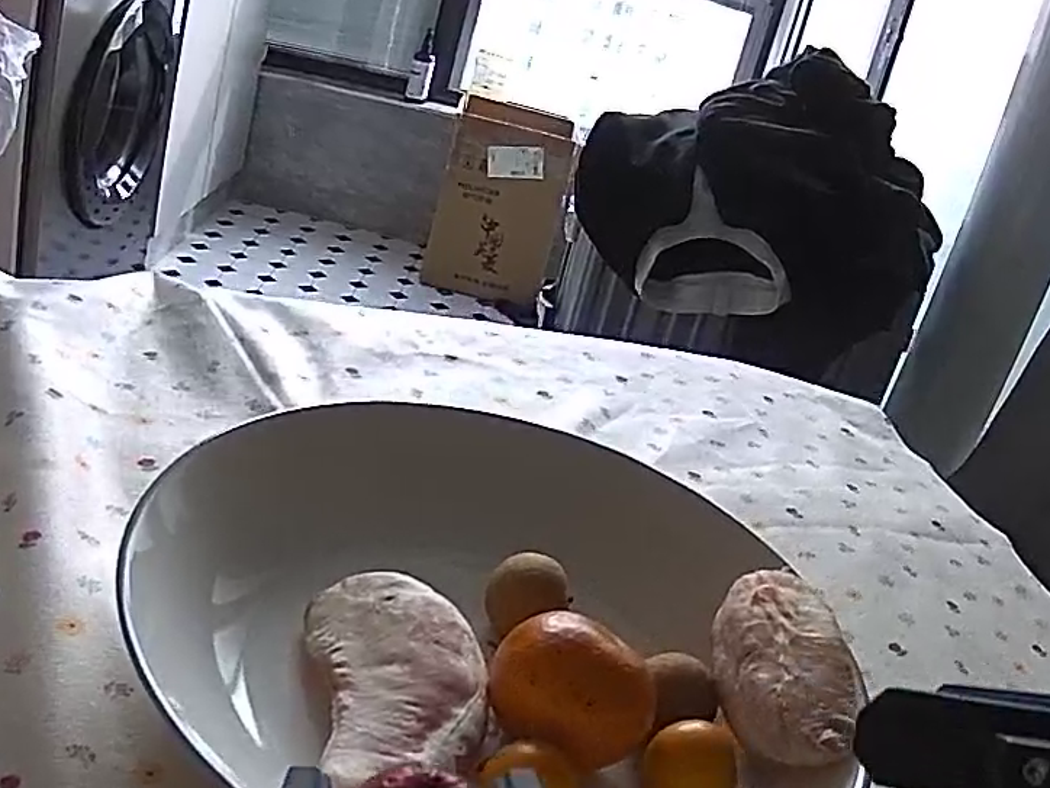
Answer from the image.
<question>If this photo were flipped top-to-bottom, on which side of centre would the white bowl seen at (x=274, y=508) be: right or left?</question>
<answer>left</answer>
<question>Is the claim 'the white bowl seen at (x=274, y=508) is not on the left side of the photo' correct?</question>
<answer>no</answer>
